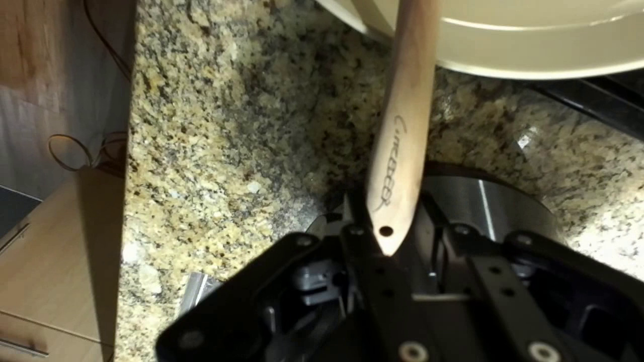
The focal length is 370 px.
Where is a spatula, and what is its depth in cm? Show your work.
Pixel: (403, 125)
Opposite edges: (381, 122), (427, 130)
Size in the image = sqrt((427 - 381)^2 + (130 - 122)^2) = 47 px
Real size ≈ 1.9 cm
Distance = focal length * real size / size in the image = 370 * 1.9 / 47 = 15.0 cm
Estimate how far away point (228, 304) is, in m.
0.091
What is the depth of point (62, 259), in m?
1.163
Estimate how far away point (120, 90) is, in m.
1.350
